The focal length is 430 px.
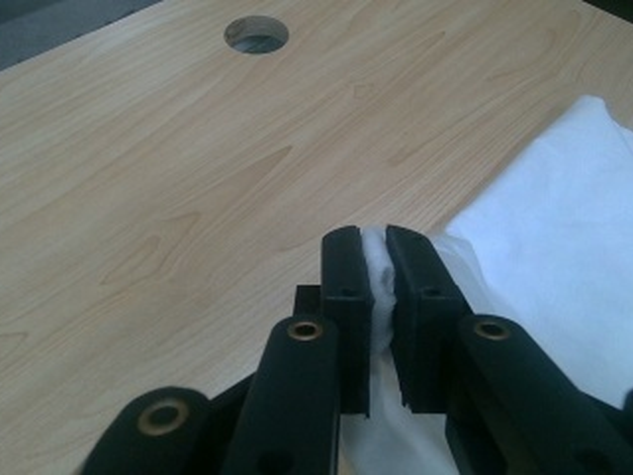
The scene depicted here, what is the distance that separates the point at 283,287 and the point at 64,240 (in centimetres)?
12.0

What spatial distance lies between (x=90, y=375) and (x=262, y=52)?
0.25m

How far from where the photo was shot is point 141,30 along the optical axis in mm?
327

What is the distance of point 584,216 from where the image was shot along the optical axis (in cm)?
24.5

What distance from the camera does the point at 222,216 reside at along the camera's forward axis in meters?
0.24

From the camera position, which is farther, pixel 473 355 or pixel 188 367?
pixel 188 367

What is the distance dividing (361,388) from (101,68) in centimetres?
31.0

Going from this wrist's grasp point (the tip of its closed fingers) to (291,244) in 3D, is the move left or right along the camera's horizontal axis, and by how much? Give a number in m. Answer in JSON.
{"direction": "left", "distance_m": 0.026}

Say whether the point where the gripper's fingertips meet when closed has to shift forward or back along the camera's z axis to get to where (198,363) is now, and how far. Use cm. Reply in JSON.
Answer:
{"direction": "forward", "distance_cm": 8.6}

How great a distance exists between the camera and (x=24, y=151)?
0.26 m

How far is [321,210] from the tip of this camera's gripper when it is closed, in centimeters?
13.5

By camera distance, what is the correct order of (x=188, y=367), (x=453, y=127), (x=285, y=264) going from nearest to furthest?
1. (x=188, y=367)
2. (x=285, y=264)
3. (x=453, y=127)

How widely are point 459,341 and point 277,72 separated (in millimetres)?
280

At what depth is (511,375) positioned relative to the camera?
0.06m

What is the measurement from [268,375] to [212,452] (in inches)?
0.51

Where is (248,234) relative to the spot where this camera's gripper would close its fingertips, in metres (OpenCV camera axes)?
(-0.050, -0.009, 0.123)

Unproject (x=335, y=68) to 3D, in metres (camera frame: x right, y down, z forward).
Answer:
(0.014, -0.123, 0.313)

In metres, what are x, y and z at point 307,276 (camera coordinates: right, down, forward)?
(-0.004, 0.020, 0.224)

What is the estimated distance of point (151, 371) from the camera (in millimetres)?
196

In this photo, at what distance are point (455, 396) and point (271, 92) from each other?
0.862ft

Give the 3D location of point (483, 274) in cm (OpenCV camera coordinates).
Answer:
(9.1, 2.0, 23.0)

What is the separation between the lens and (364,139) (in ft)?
0.91

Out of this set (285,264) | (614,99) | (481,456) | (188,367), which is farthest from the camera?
(614,99)

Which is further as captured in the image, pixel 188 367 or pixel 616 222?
pixel 616 222

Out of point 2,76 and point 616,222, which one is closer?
point 616,222

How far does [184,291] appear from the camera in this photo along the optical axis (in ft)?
0.71

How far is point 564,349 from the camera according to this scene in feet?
0.69
